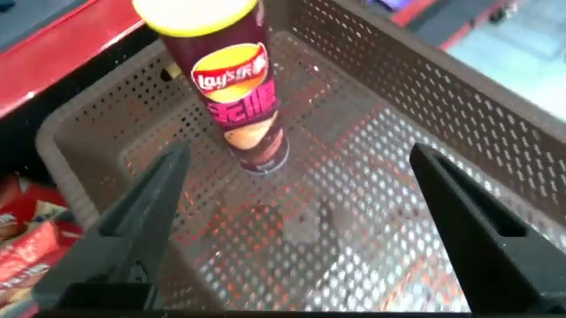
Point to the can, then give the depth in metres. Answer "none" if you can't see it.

235,88, 0.187m

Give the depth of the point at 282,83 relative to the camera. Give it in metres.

0.390m.

